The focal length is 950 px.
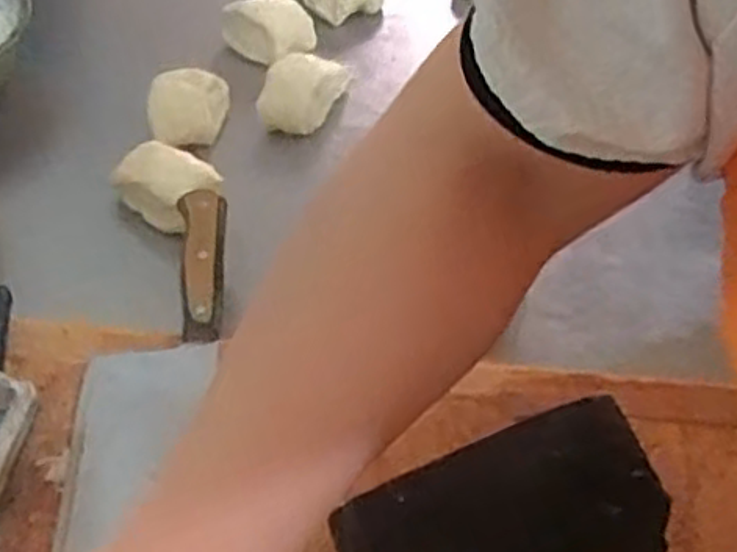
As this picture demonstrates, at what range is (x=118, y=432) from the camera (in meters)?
0.521

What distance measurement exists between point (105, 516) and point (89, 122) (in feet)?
1.411

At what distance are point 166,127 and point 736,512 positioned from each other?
1.604 feet

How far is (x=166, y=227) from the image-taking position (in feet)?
2.219

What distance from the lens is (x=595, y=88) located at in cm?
29.4

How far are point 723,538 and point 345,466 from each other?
234 mm

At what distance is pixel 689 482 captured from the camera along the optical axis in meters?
0.502

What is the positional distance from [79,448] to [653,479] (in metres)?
0.302

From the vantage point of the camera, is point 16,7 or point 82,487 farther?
point 16,7

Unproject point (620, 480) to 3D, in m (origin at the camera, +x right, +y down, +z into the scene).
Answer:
(0.119, 0.097, 0.452)

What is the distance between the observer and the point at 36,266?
2.158ft

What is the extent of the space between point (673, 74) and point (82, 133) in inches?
24.51

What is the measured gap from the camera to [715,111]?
294 mm

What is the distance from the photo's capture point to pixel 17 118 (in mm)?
789

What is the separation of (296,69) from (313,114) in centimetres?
4.0

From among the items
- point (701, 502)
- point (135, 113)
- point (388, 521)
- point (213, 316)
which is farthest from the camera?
point (135, 113)

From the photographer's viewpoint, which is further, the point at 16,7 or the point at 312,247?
the point at 16,7

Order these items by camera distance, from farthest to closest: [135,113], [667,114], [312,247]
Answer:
1. [135,113]
2. [312,247]
3. [667,114]

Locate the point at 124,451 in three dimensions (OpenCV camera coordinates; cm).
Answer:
(-13.2, 9.5, 51.2)

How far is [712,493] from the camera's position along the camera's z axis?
0.496m

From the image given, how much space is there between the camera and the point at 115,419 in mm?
528

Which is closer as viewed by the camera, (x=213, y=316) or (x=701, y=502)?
(x=701, y=502)

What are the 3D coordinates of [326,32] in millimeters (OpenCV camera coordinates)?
(-38, -220, 849)
